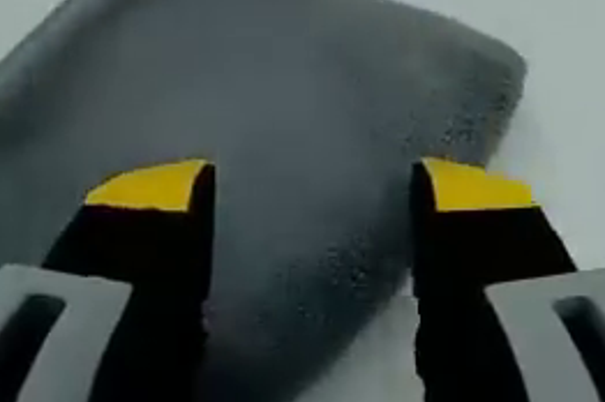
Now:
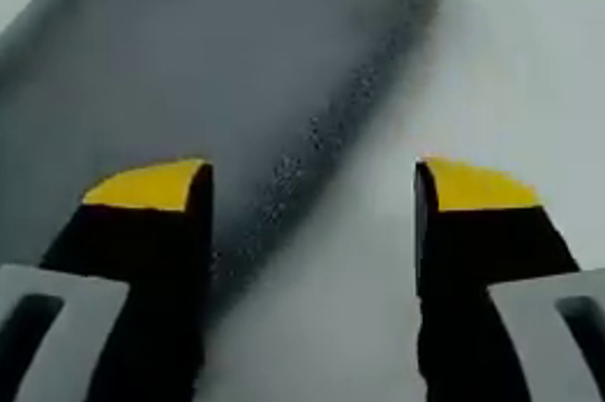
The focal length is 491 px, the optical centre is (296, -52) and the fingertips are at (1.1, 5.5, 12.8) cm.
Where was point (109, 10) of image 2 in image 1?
[119, 62]
